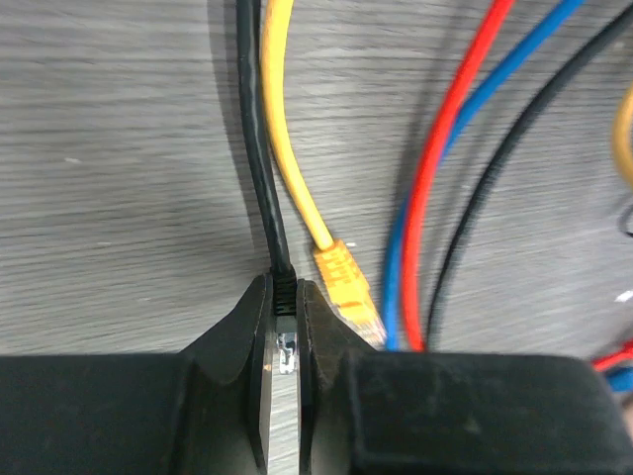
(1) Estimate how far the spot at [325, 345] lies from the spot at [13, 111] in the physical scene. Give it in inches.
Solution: 3.8
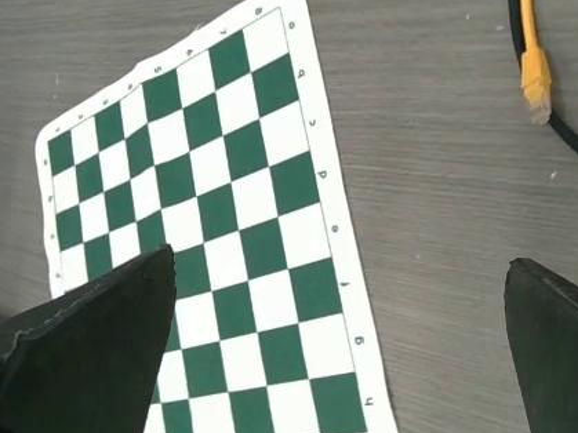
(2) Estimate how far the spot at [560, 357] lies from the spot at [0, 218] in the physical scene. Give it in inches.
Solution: 25.5
